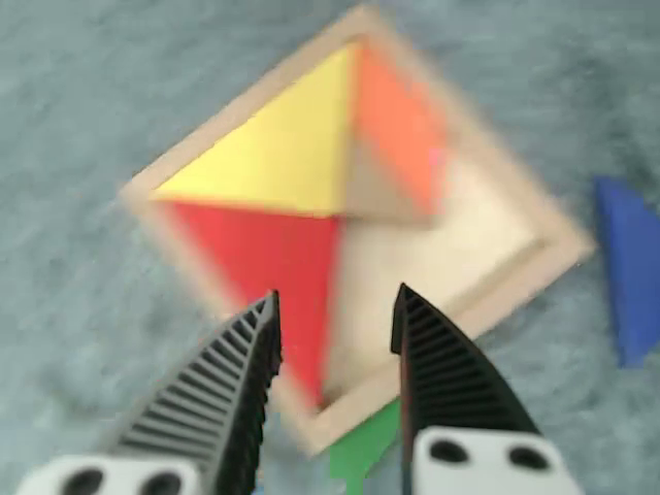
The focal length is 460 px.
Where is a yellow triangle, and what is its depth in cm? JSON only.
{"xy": [281, 162], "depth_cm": 17.8}
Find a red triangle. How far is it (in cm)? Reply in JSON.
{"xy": [262, 252], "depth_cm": 17.2}
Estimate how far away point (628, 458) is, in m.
0.164
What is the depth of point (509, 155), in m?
0.178
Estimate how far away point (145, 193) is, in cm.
18.0
